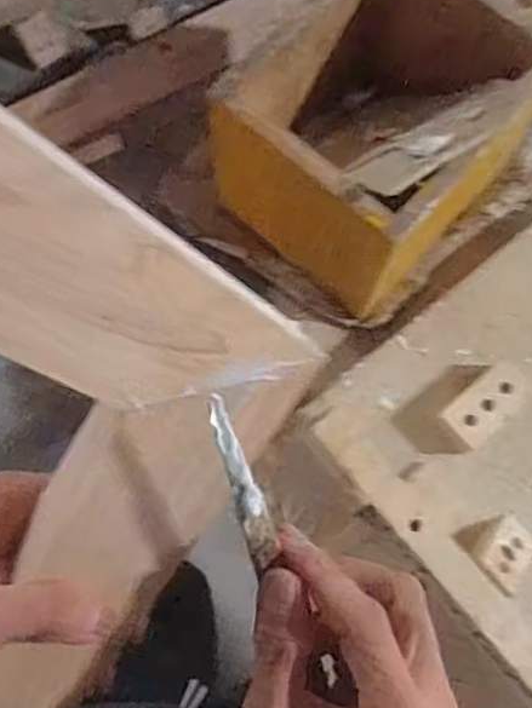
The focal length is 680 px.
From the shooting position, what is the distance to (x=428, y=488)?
54.2 cm

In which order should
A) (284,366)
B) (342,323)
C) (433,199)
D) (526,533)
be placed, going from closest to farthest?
(284,366) < (433,199) < (526,533) < (342,323)

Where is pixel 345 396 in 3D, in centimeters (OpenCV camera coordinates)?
(6.7, 3.6, 57.0)

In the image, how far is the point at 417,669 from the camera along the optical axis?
0.243 meters

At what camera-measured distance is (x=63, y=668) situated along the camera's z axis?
0.875 feet

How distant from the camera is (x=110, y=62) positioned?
2.109 ft

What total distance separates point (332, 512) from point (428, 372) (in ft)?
0.480

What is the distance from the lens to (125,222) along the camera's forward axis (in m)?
0.192

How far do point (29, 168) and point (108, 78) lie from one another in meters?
0.526

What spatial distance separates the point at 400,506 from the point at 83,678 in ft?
0.922

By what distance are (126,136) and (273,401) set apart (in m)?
0.521

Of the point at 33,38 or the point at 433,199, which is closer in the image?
the point at 433,199

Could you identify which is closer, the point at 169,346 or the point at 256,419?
the point at 169,346

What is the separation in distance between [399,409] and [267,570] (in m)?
0.353

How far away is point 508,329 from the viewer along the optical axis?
0.588 meters

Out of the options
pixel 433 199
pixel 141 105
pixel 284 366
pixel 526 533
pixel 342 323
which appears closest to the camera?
pixel 284 366

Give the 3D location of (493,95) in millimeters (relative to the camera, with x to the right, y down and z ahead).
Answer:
(168, -191, 510)

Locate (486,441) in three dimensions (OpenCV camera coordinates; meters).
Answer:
(0.178, 0.071, 0.549)

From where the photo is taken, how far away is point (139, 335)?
0.209m

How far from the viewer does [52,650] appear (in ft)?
0.861

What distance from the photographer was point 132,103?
67.0 centimetres

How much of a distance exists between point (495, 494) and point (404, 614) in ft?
1.091

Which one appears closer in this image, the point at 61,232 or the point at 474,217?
the point at 61,232
